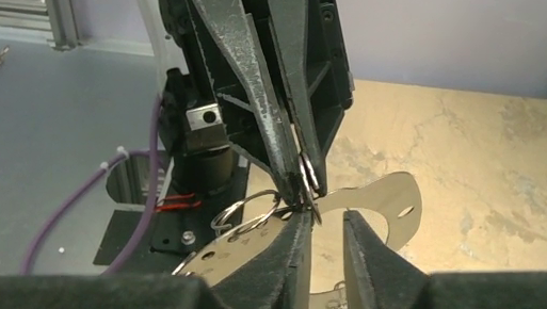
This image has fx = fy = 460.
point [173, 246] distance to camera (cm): 47.5
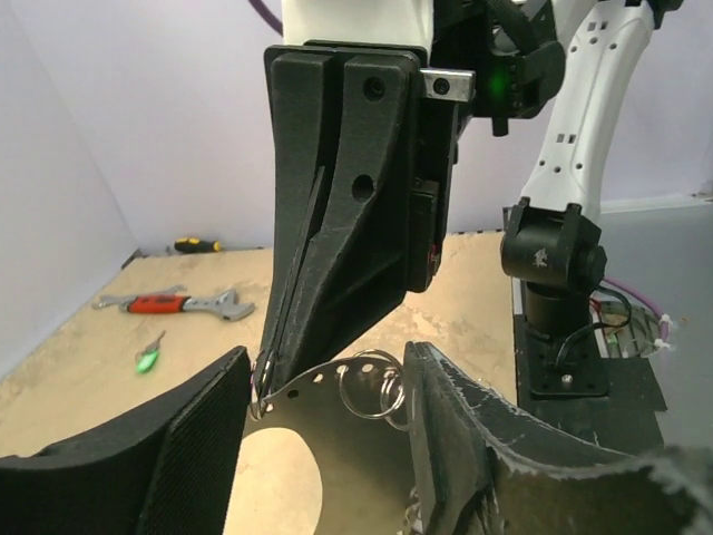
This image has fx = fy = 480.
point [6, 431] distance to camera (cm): 58.3
